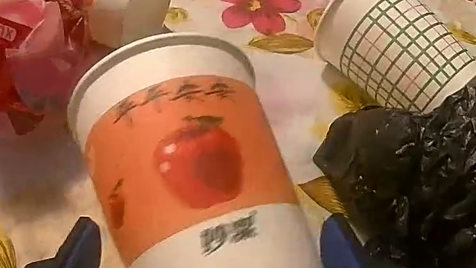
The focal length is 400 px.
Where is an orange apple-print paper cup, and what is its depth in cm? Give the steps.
Location: (169, 125)
Edges: (104, 213), (278, 147)
Span in the image = √((278 − 104)² + (213 − 147)²) = 186 px
True span ≈ 5.4 cm
Depth = focal length × true span / span in the image = 400 × 5.4 / 186 = 11.6 cm
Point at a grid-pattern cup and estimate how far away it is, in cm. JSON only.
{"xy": [379, 35], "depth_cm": 17.9}
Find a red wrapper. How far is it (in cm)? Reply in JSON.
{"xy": [5, 58], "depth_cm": 13.6}
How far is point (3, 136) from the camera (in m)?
0.18
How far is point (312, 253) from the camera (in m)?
0.10
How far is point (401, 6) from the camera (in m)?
0.18
